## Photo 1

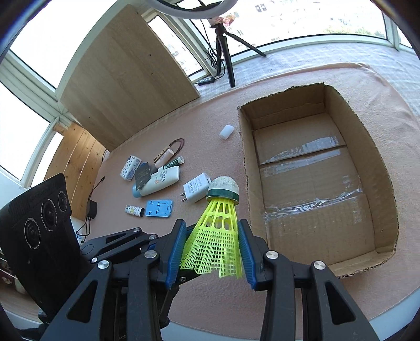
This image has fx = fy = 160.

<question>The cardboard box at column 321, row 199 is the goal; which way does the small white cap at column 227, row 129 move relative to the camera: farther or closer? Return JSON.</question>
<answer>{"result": "closer"}</answer>
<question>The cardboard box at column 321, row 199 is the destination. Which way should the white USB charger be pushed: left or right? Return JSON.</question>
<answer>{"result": "right"}</answer>
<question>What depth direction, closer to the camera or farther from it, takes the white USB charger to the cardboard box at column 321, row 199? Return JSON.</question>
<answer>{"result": "closer"}</answer>
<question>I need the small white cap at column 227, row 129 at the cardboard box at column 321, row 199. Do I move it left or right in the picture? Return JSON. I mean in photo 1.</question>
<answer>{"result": "right"}</answer>
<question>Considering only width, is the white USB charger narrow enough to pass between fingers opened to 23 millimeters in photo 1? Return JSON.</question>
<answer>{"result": false}</answer>
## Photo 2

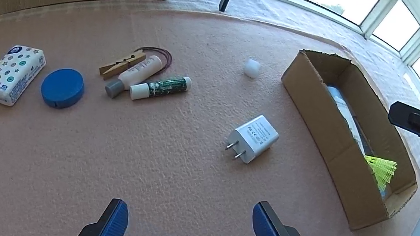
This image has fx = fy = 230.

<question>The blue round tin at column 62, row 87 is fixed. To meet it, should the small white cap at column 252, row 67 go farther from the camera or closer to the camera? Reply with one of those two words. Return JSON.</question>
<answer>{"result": "closer"}</answer>
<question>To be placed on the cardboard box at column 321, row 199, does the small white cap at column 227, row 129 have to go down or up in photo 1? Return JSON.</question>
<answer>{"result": "down"}</answer>
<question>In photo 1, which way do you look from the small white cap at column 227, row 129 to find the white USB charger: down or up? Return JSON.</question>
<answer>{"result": "down"}</answer>
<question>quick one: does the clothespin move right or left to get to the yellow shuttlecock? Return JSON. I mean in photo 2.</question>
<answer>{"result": "right"}</answer>
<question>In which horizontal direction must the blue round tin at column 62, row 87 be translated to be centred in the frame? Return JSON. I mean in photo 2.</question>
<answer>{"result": "right"}</answer>
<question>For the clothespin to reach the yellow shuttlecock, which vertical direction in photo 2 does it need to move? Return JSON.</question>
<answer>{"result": "down"}</answer>
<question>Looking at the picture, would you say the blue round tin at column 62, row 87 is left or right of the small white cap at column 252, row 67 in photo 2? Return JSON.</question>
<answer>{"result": "left"}</answer>
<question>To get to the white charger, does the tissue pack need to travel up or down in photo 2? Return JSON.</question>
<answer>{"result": "down"}</answer>
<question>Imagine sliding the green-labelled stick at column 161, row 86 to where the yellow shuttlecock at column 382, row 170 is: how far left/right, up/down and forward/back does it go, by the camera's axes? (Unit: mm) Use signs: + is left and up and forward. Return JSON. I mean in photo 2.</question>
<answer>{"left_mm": -286, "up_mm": -98, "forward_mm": -18}</answer>
